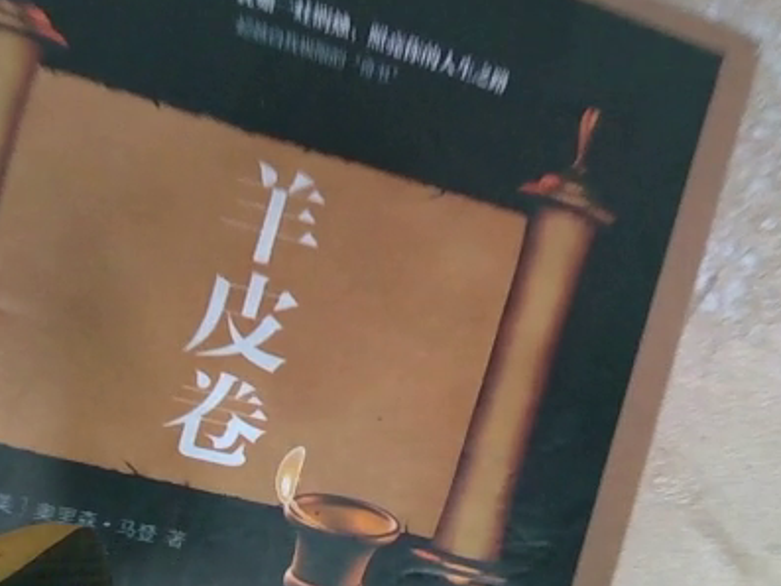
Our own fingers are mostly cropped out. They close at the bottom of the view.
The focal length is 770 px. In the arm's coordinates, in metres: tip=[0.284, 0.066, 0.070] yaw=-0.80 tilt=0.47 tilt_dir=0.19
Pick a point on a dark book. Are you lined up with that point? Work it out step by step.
Dark book: pixel (242, 295)
Spot straight below the gripper: (399, 426)
Error right in the image: about -0.029 m
Error up in the image: about 0.027 m
Image right, in the arm's axes = (cos(yaw), sin(yaw)) = (cos(-0.80), sin(-0.80)) = (0.697, -0.717)
Image up, in the arm's axes = (-sin(yaw), cos(yaw)) = (0.717, 0.697)
Move = error right * image right + error up * image up = -0.029 * (0.697, -0.717) + 0.027 * (0.717, 0.697) = (-0.001, 0.040) m
Target = tip + move = (0.284, 0.066) + (-0.001, 0.040) = (0.283, 0.106) m
Distance to move = sqrt((-0.001)^2 + 0.040^2) = 0.040 m
Lined up (within 0.02 m)? 0.040 >= 0.02, so no
